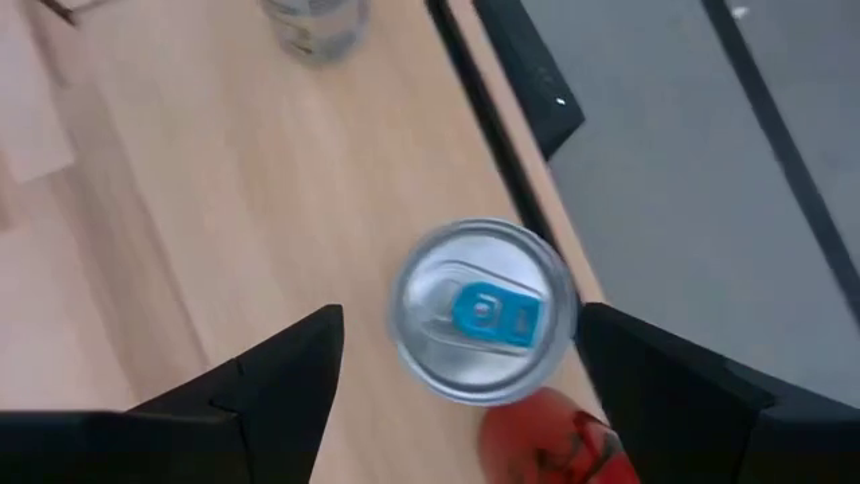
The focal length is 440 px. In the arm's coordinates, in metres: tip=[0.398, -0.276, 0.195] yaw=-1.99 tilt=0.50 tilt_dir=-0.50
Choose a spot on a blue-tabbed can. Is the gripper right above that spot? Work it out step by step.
Blue-tabbed can: at (485, 312)
Where the gripper would land: (463, 318)
Offset right in the picture: about 0.007 m
Offset up in the picture: about 0.001 m
Picture right, in the arm's axes = (cos(yaw), sin(yaw)) = (cos(-1.99), sin(-1.99)) = (-0.407, -0.913)
Picture up, in the arm's axes = (-sin(yaw), cos(yaw)) = (0.913, -0.407)
Move = offset right * picture right + offset up * picture up = 0.007 * (-0.407, -0.913) + 0.001 * (0.913, -0.407) = (-0.002, -0.007) m
Target = tip + move = (0.398, -0.276) + (-0.002, -0.007) = (0.396, -0.283) m
Distance to move = sqrt((-0.002)^2 + (-0.007)^2) = 0.007 m
Lined up (within 0.02 m)? 0.007 < 0.02, so yes
